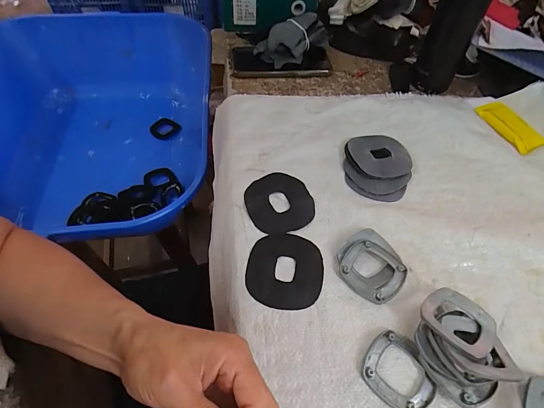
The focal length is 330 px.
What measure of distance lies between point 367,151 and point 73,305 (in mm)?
364

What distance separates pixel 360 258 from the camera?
352mm

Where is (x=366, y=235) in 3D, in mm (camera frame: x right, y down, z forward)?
(105, 34, 364)

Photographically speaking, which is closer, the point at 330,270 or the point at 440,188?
the point at 330,270

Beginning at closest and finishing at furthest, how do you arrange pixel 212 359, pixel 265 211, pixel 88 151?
pixel 212 359 < pixel 265 211 < pixel 88 151

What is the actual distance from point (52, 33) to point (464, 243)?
3.133 ft

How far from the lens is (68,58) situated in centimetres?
83.6

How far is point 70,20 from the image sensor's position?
2.595 ft

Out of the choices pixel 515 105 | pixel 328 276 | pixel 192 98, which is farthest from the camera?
pixel 192 98

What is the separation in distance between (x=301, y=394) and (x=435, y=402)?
0.372ft

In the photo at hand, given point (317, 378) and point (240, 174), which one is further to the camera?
point (240, 174)

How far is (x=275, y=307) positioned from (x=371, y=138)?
0.271 meters

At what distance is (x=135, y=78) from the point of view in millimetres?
879

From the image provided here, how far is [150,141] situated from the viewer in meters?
0.800

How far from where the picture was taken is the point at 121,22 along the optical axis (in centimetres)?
81.5

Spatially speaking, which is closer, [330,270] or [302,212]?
[330,270]

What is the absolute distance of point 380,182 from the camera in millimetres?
416

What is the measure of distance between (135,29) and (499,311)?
3.031ft

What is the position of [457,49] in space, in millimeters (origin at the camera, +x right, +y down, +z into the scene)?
(281, -233, 498)

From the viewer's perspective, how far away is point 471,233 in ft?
1.224

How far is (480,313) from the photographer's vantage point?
1.000 feet

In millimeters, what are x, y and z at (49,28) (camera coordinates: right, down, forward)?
(-516, -407, 787)
